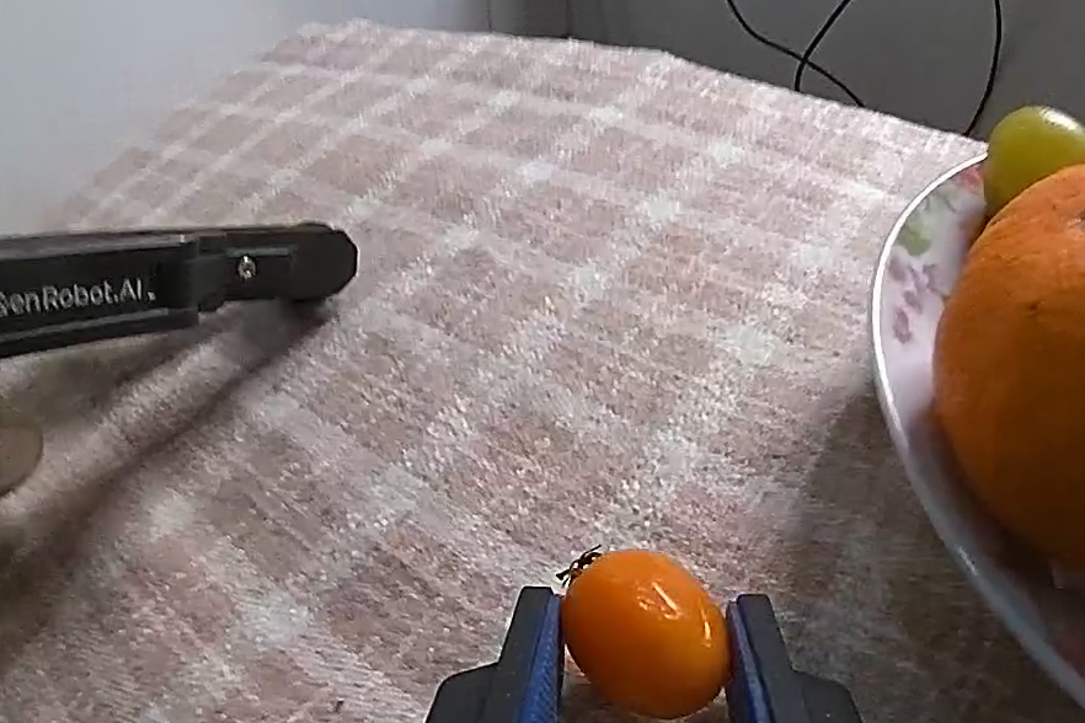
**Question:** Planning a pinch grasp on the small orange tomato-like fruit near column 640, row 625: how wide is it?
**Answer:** I'd say 1.1 in.

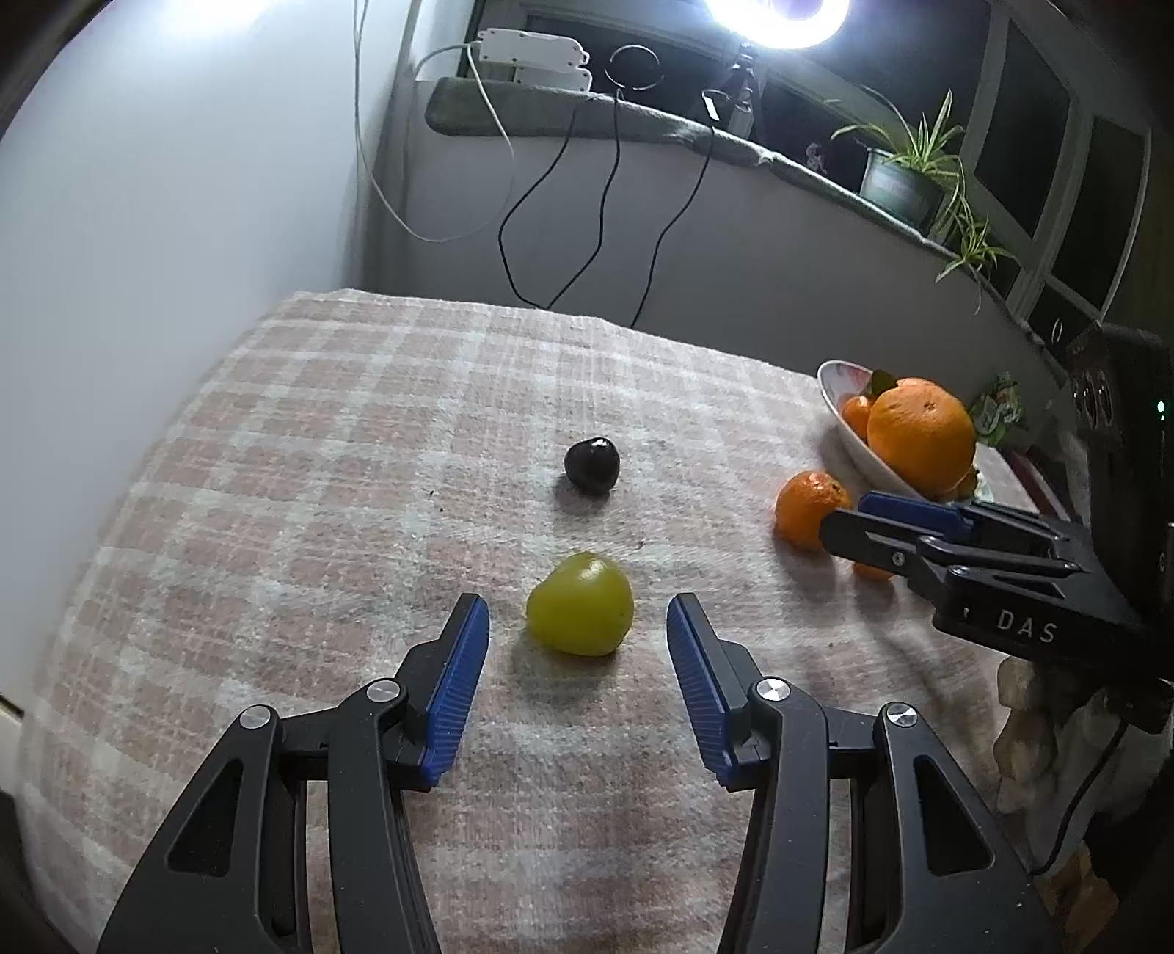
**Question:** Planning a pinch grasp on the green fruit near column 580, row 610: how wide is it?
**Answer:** I'd say 1.2 in.

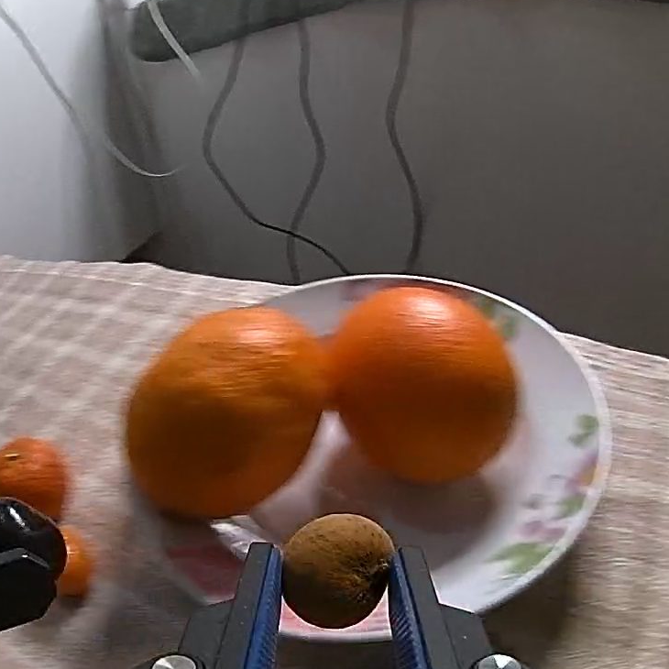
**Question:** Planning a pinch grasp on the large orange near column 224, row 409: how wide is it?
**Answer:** I'd say 2.8 in.

